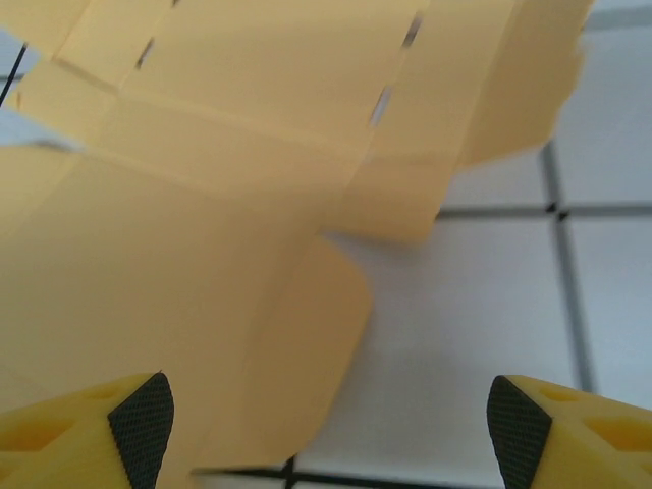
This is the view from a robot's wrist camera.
* **end effector lateral offset to the flat yellow blanks at pixel (204, 204):** 6 cm left
* **jaw tips to the flat yellow blanks at pixel (204, 204) forward along the tool axis:** 11 cm
